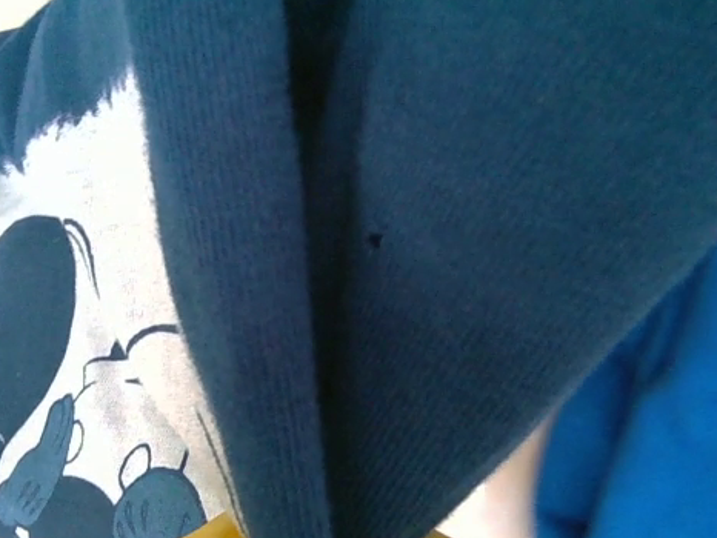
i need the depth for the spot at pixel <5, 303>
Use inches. It's roughly 6.4 inches from the lens.
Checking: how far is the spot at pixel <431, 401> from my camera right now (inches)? Looks like 2.5 inches.
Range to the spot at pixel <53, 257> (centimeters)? 15.9 centimeters or so.
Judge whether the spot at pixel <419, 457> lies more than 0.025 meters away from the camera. yes
